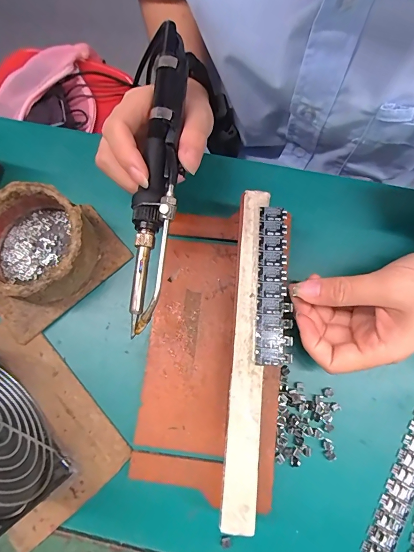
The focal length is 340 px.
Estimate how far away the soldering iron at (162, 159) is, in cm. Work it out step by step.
Opposite edges: (160, 25), (154, 309)
Physical size across the view ≈ 18.0 cm
Size in the image = √((160 − 154)² + (309 − 25)²) = 284 px
Depth = focal length × physical size ÷ size in the image = 340 × 18.0 ÷ 284 = 21.5 cm
